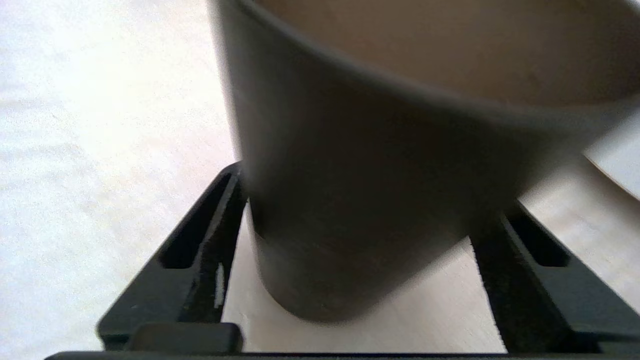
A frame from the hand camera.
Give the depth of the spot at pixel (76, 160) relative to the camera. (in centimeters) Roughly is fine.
17 centimeters
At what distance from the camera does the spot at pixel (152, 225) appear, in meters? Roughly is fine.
0.15 meters
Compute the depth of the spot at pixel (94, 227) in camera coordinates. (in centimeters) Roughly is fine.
15 centimeters
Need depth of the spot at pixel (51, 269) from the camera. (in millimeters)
135 millimeters
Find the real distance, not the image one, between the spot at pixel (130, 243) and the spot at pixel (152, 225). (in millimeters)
12 millimeters
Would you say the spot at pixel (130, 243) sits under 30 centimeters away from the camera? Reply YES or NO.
YES
